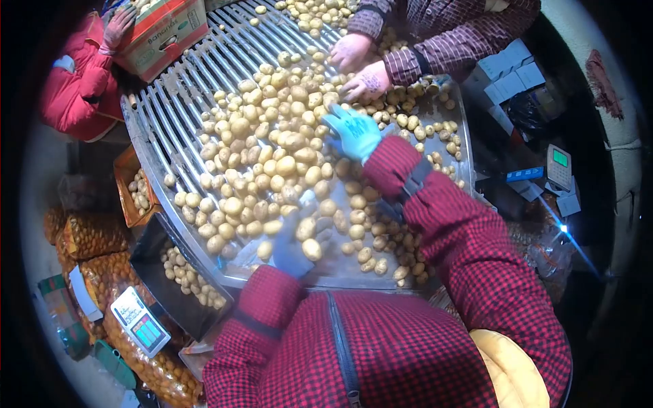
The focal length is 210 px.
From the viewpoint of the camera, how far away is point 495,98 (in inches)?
55.31

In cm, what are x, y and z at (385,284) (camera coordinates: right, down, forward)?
(12.4, 19.9, 51.8)

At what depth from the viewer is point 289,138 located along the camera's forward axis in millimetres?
434

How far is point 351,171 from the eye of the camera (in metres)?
0.512

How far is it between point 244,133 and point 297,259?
12.45 inches

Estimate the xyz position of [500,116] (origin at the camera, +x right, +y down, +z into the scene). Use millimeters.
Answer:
(1481, -847, 1332)

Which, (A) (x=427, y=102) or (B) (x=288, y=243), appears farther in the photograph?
(A) (x=427, y=102)

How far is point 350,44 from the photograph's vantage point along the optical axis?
0.428 m

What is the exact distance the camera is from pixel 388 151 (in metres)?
0.324

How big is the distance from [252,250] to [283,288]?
0.618 ft

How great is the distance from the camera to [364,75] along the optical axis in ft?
1.444

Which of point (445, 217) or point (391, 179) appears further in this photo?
point (391, 179)

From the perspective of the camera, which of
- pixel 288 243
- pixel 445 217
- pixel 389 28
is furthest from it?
pixel 389 28

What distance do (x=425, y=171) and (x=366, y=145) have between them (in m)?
0.116

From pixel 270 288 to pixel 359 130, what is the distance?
324 millimetres

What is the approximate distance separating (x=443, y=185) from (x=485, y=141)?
1667 millimetres

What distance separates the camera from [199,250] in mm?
410

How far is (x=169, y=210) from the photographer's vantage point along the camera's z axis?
1.250 feet

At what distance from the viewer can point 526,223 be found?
1.199 metres

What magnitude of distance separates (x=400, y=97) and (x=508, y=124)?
1.592 meters

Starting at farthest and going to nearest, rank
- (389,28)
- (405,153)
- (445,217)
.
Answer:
1. (389,28)
2. (405,153)
3. (445,217)

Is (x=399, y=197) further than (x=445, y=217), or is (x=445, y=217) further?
(x=399, y=197)

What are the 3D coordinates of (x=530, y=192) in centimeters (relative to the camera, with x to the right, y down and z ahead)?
(169.2, -14.7, 124.3)
